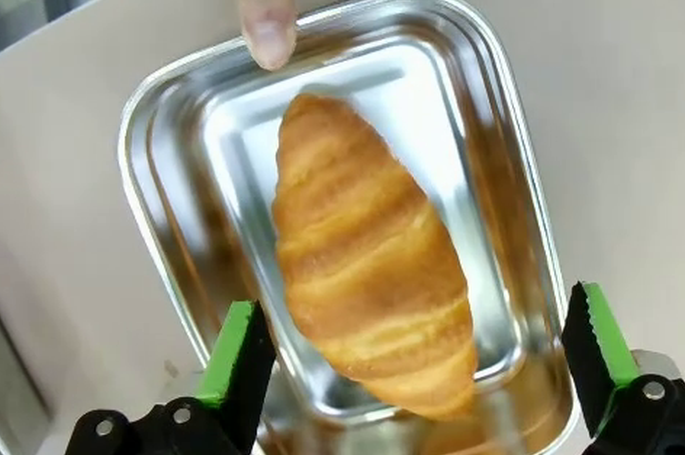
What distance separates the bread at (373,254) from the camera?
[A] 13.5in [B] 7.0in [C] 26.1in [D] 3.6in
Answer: B
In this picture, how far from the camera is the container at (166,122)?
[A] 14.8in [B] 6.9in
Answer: B
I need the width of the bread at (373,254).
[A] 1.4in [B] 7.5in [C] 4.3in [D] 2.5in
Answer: D
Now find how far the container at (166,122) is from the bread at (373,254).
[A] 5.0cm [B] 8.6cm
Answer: B
